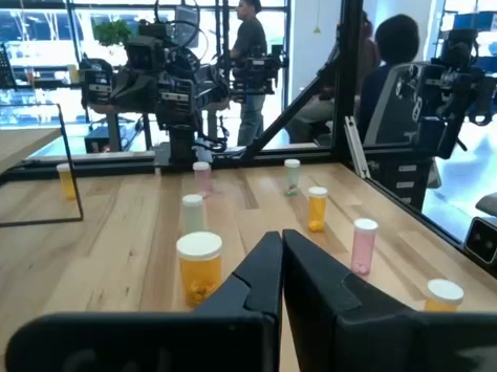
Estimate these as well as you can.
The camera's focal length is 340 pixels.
1. After a horizontal flip of the picture, which one should I tell a viewer is the rightmost, the white cap seen at 198,245 or the small bottle seen at 318,192?
the white cap
2. For a viewer looking at a mirror reflection of this photo, which item sits on the left-hand side, the white cap seen at 198,245 or the small bottle seen at 318,192?
the small bottle
